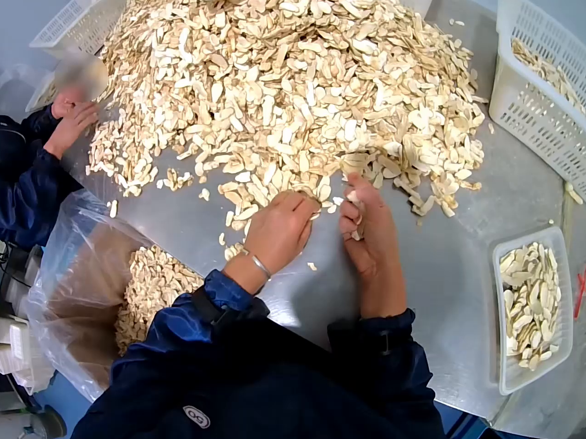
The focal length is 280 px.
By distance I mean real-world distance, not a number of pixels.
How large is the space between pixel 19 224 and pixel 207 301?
58.5 cm

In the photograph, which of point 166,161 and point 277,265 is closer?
point 277,265

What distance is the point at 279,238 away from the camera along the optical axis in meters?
0.37

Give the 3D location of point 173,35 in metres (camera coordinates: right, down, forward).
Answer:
(-0.213, -0.349, 0.410)

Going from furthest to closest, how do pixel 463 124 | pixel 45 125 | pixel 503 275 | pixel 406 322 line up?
pixel 45 125, pixel 463 124, pixel 503 275, pixel 406 322

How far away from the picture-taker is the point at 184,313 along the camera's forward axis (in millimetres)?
342

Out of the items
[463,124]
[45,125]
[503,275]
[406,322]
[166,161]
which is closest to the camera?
[406,322]

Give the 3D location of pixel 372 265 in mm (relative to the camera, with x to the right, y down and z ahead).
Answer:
(104, 59, 353)

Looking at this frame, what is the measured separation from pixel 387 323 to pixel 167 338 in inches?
11.26

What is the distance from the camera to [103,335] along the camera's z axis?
76.3 centimetres

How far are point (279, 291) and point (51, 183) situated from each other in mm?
635

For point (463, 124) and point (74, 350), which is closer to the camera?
point (463, 124)

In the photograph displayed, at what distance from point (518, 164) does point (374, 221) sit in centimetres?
38.5

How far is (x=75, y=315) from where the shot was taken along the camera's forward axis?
63.5cm

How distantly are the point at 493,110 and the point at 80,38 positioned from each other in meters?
1.36

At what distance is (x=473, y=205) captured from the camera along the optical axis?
1.393ft

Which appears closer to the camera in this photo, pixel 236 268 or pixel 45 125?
pixel 236 268

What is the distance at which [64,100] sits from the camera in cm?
61.3

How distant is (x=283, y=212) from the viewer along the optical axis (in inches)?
14.80

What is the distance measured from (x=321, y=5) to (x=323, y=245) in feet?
1.31

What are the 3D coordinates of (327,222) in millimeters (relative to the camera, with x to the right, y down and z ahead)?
(56, 6, 456)

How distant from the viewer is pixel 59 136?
0.51 meters

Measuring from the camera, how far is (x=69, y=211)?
650 mm
